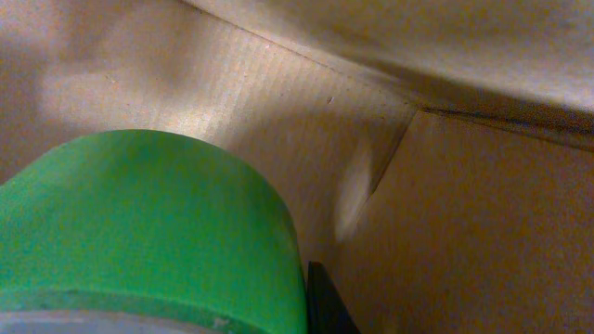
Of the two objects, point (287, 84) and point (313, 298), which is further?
point (287, 84)

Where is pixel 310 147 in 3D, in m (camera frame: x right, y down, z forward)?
(0.007, -0.008, 0.133)

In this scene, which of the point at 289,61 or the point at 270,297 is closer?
the point at 270,297

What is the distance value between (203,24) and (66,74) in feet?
0.190

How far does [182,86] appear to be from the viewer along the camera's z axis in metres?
0.122

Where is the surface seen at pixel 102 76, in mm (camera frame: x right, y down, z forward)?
(-76, -36, 119)

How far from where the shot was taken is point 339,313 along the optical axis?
63 millimetres

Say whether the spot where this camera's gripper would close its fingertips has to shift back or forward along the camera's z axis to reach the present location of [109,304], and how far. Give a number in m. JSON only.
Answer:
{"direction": "back", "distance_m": 0.046}

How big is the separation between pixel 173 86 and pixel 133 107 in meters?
0.019

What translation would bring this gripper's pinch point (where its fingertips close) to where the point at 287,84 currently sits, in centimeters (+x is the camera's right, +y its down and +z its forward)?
(-0.3, -6.8, 3.0)

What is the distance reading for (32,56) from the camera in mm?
115

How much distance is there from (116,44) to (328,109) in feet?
0.288

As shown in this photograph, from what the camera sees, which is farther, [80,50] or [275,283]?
[80,50]

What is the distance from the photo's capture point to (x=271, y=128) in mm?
129

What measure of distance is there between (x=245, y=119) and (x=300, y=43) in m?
0.038

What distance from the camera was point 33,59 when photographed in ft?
0.379

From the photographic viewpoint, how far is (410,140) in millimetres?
127

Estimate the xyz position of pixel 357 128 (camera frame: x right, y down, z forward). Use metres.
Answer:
(0.028, -0.016, 0.132)

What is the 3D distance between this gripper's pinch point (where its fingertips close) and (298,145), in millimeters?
58

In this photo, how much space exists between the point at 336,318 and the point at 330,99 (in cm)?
9.0

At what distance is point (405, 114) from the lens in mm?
131

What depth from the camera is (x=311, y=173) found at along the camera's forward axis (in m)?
0.136

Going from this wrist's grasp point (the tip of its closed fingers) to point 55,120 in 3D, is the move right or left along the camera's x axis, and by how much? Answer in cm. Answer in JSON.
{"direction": "left", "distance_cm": 9.7}

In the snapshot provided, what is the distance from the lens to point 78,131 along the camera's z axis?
0.124m
